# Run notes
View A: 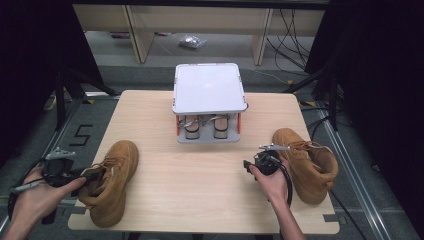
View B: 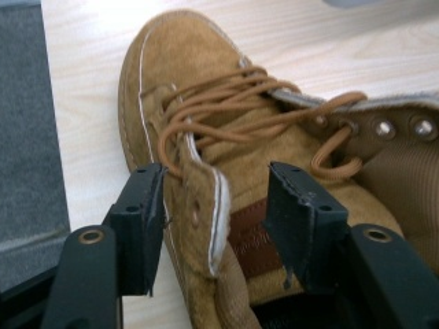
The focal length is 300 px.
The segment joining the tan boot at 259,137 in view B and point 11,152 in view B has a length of 96.0 centimeters.
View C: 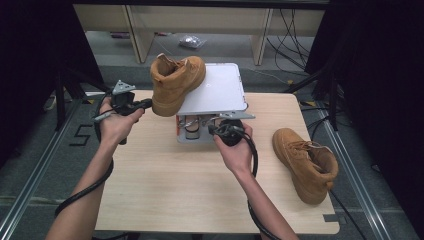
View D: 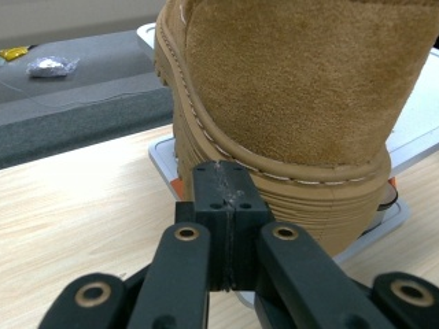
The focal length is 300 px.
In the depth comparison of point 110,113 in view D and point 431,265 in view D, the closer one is point 431,265 in view D.
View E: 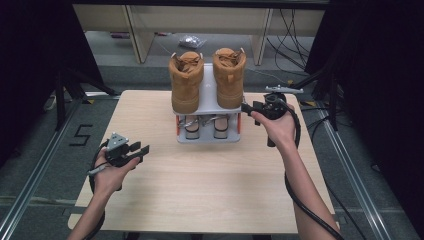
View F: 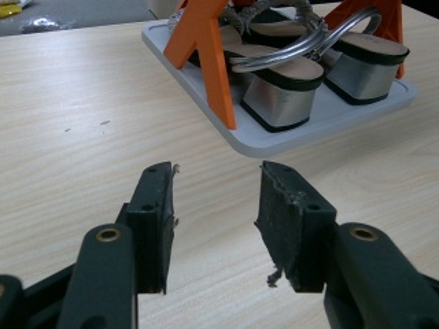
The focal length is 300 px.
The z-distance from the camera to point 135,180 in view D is 38.0 centimeters.
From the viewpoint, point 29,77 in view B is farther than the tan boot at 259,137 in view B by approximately 80.3 centimeters.
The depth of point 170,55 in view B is 19.2 centimeters.
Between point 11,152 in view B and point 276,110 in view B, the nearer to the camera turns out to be point 276,110 in view B.
